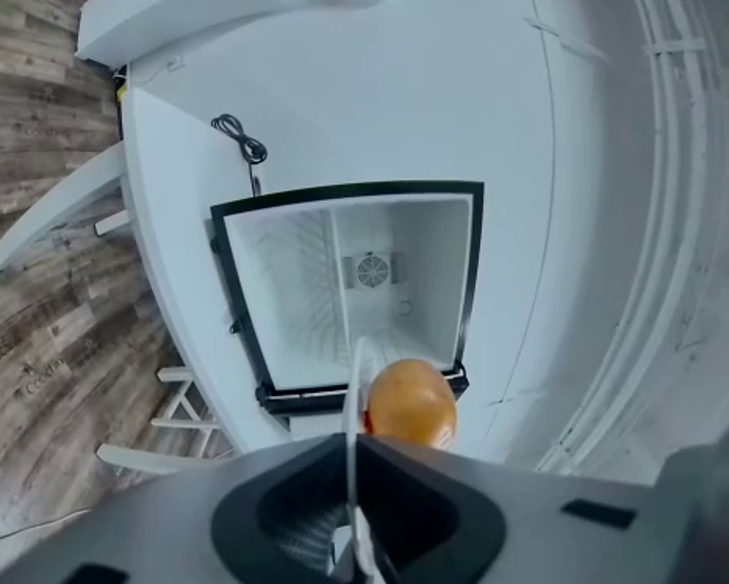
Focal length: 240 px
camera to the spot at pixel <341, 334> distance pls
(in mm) 656 mm.
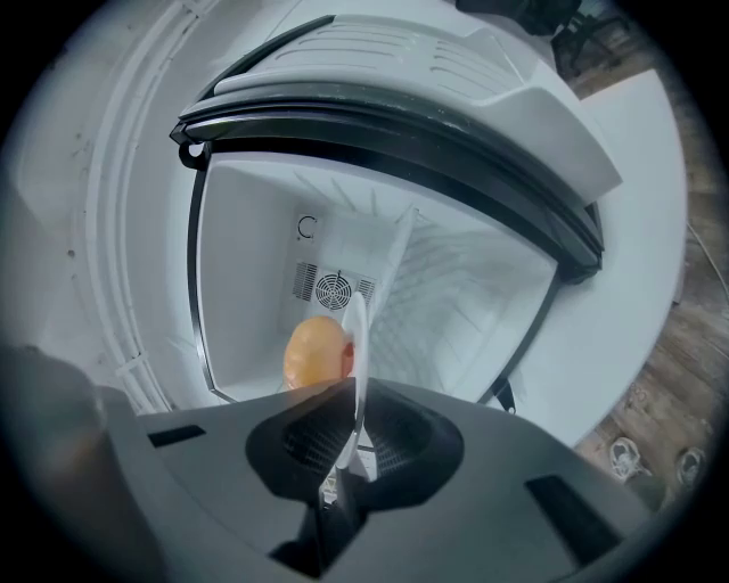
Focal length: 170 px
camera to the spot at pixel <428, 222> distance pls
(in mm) 199 mm.
